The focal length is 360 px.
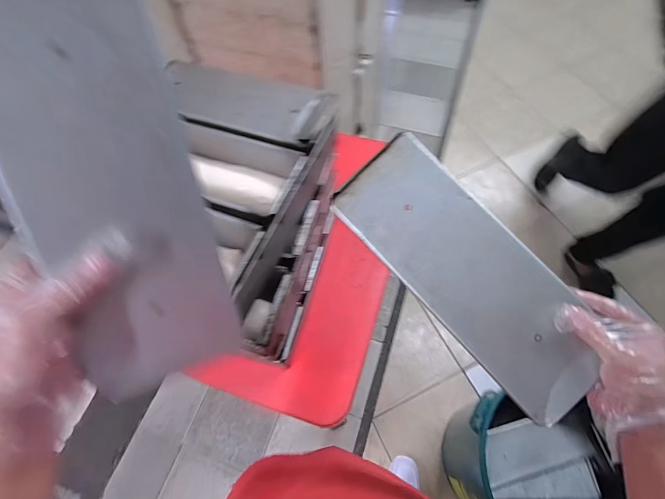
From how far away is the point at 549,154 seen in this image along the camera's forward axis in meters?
1.801

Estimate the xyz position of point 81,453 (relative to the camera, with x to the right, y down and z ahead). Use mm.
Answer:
(-897, 727, 1272)

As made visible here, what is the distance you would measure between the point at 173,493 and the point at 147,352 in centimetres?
131.6

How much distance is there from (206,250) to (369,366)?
124.8cm

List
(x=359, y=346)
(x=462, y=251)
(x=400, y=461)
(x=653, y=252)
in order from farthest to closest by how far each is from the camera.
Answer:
1. (x=653, y=252)
2. (x=400, y=461)
3. (x=359, y=346)
4. (x=462, y=251)

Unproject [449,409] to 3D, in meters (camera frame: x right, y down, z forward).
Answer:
(0.429, 0.590, 1.313)

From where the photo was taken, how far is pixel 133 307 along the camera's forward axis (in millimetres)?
281

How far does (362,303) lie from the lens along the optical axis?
2.692 ft

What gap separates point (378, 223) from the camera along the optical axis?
390mm

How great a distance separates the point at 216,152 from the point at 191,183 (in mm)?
302

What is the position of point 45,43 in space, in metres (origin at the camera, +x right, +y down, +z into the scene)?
(-0.186, -0.134, 0.231)

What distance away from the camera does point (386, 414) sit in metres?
1.350

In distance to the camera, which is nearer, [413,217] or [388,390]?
[413,217]

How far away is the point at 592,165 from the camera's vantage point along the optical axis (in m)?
1.358

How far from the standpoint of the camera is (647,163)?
117.1cm

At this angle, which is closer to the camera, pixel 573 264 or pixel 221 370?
pixel 221 370

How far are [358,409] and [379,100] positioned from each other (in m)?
1.458

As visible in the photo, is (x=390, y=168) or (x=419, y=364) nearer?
(x=390, y=168)

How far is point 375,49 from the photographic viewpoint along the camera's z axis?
163.7 centimetres

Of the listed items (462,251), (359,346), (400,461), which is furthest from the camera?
(400,461)

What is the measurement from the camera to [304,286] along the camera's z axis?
733 millimetres

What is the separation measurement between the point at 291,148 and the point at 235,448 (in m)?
1.230

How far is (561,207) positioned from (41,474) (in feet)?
6.602
